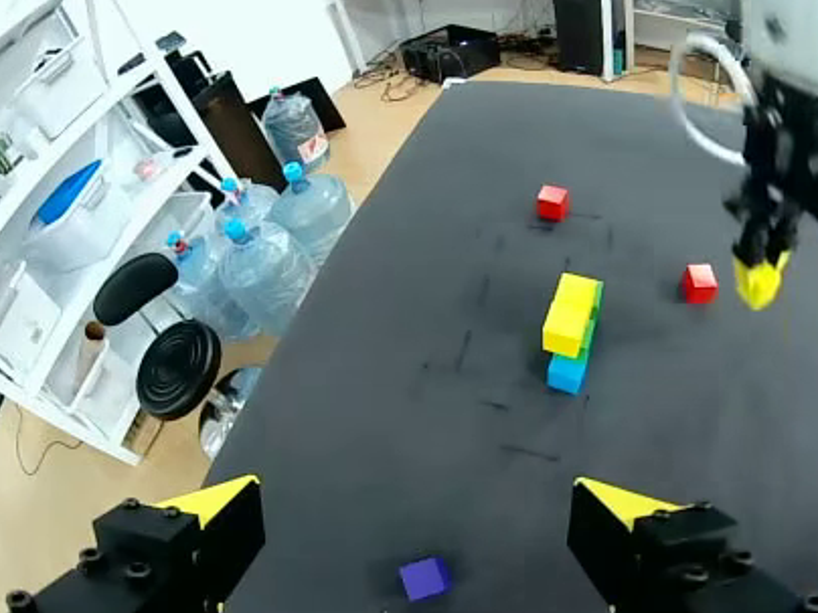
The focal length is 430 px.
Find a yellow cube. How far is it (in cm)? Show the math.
Location: (567, 320)
Edge pixels: (560, 352), (573, 303)
Apparent size = sqrt((573 - 560)**2 + (352 - 303)**2) = 51 px
Real size ~ 4.0 cm
Distance from the camera = focal length * real size / apparent size = 430 * 4.0 / 51 = 33.7 cm
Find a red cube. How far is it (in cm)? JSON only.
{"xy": [553, 199], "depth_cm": 47.5}
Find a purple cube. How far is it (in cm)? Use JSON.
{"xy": [424, 577], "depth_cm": 29.1}
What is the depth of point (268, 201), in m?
1.349
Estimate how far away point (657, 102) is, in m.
0.601
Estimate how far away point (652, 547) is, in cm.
6.6
